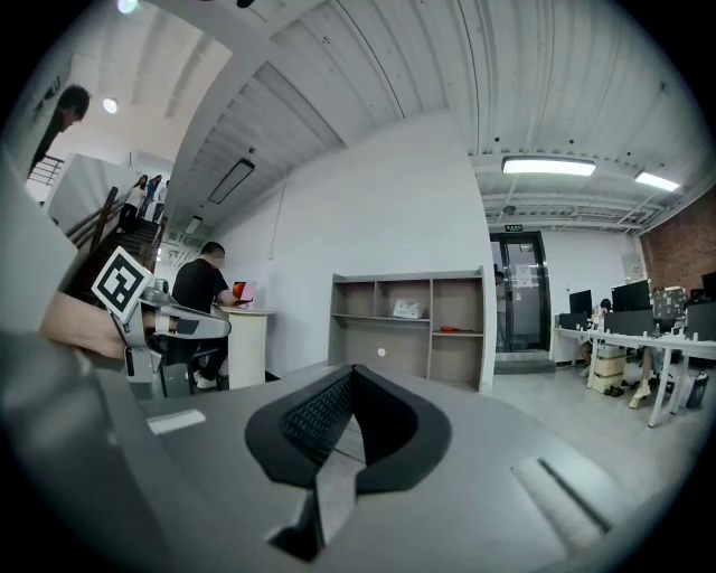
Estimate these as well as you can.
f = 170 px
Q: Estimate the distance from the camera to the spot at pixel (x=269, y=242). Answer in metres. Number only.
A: 1.82
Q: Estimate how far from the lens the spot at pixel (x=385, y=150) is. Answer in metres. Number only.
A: 1.23
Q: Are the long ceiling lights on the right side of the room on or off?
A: Switched on
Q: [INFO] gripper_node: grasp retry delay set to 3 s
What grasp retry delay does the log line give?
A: 3 s
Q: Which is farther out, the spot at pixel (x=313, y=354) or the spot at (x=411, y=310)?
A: spot at pixel (x=313, y=354)
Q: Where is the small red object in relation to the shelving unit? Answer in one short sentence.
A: The red object is on a shelf on the right side of the unit.
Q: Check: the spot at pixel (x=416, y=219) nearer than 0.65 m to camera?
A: No.
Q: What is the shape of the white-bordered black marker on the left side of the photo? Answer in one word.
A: Square
